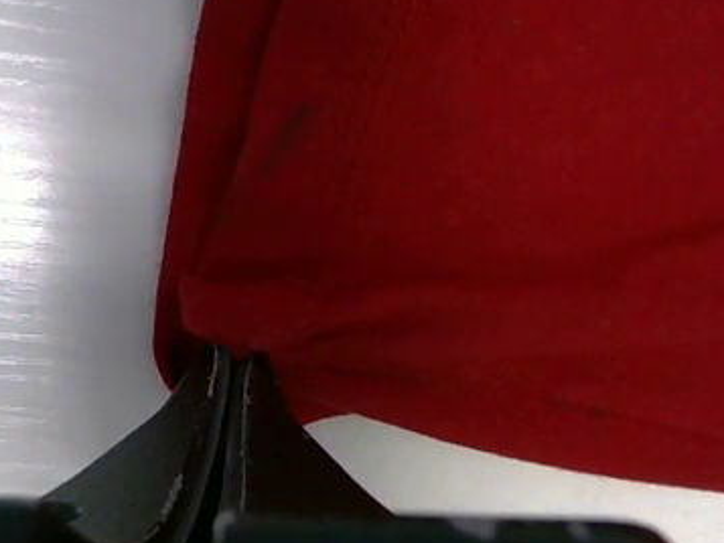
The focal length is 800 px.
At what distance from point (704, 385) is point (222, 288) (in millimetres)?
107

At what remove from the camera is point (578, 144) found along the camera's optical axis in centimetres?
15.2

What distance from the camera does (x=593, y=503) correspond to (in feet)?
0.615

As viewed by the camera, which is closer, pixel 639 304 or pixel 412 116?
pixel 412 116

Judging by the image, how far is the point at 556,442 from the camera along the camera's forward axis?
177 mm

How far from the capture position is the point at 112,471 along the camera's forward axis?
0.084 metres

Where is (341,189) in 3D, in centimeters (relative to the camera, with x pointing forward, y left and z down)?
(14.2, 0.4, -1.5)

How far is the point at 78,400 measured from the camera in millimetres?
148

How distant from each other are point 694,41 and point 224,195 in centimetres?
9.0

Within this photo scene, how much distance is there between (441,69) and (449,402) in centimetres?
6.8

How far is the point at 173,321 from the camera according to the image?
0.478 feet

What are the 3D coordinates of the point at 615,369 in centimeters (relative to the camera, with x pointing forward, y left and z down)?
(17.3, -5.2, 2.1)

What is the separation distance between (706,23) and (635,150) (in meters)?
0.025

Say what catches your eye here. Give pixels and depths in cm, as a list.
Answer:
- dark red t-shirt (574,80): 14.7 cm

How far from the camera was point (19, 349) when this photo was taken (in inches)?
5.56

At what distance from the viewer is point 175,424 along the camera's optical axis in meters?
0.100

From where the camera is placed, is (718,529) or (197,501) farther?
(718,529)

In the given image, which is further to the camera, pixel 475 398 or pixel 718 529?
pixel 718 529
